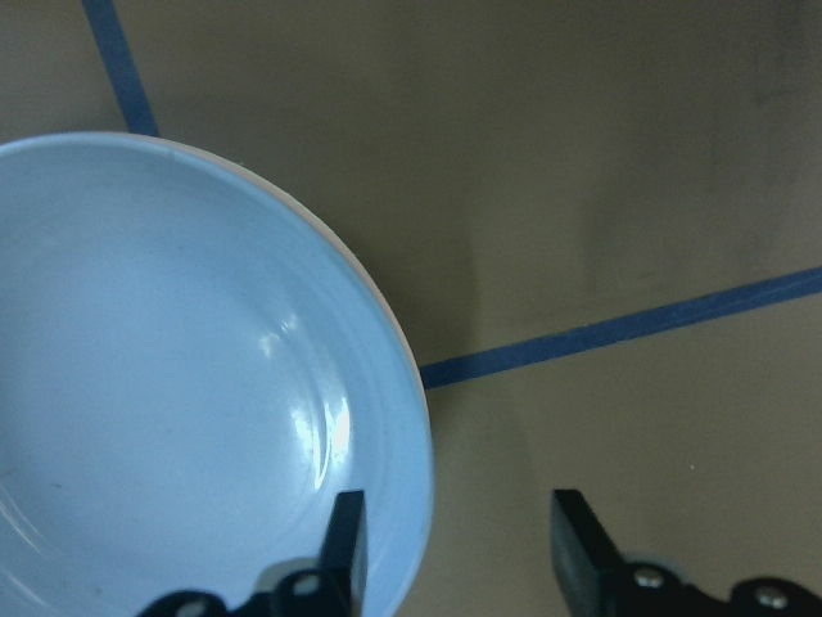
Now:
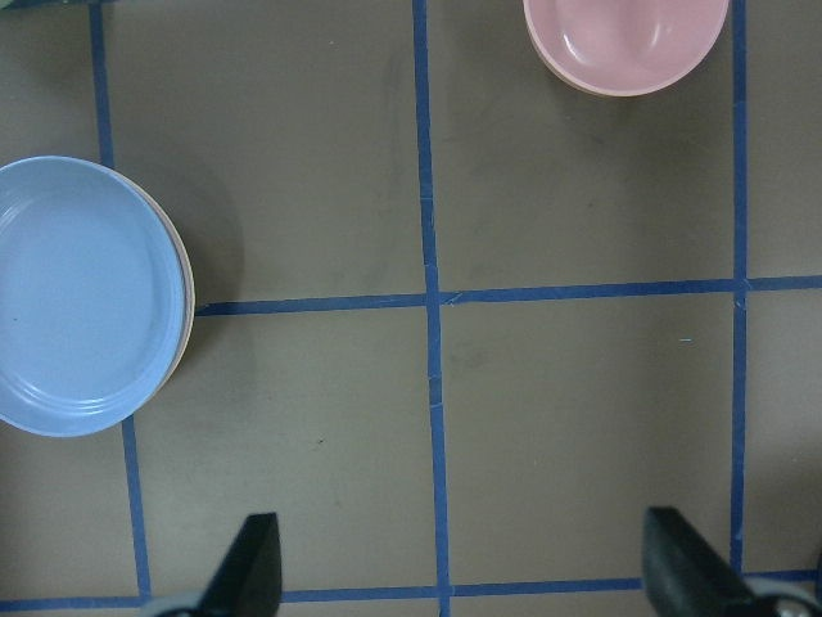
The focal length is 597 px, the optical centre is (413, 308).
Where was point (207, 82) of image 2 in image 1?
out of view
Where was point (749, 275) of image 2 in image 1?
out of view
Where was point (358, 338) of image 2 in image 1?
[733, 372]
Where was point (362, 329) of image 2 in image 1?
[740, 353]
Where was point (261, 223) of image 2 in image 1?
[500, 180]
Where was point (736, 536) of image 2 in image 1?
out of view
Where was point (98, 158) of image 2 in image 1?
[119, 117]
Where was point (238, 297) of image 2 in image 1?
[476, 343]
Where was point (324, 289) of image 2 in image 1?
[652, 291]
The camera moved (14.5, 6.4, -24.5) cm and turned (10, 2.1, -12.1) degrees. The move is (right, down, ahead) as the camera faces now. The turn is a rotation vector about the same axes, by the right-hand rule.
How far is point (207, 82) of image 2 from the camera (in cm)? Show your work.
Match in image 1: out of view, so can't triangulate
Depth ≈ 45.1 cm
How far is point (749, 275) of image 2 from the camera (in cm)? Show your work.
Match in image 1: out of view, so can't triangulate
Depth ≈ 46.1 cm
